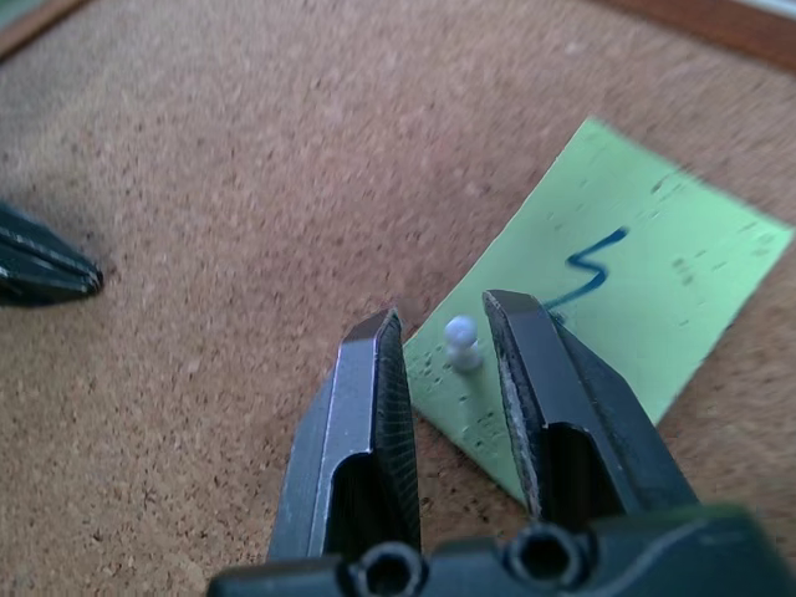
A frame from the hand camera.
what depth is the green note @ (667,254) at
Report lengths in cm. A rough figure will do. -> 12 centimeters
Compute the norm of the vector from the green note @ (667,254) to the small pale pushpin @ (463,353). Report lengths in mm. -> 59 millimeters
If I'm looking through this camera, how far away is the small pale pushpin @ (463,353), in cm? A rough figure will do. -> 12 centimeters
